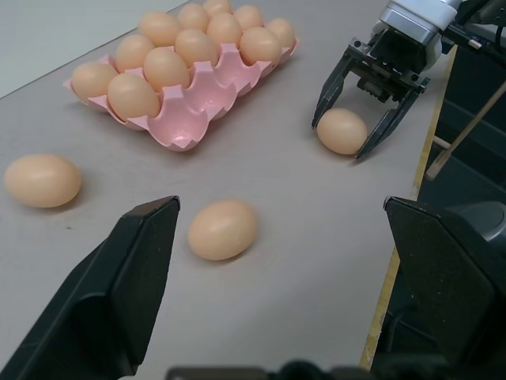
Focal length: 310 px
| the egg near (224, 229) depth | 19.8 centimeters. |
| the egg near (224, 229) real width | 4.8 centimeters. |
